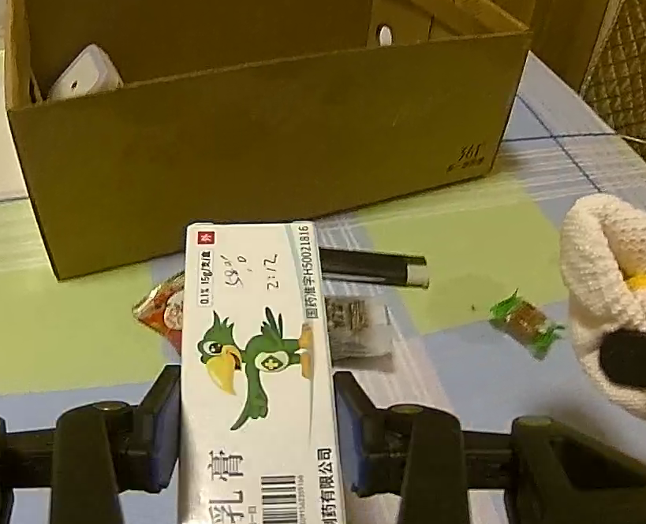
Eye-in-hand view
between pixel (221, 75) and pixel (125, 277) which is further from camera Pixel (125, 277)
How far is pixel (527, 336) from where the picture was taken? 344 mm
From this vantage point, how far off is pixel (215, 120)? 307 mm
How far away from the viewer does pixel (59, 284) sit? 343 mm
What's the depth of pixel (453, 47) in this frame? 344 mm
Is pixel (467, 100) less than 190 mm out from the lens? No
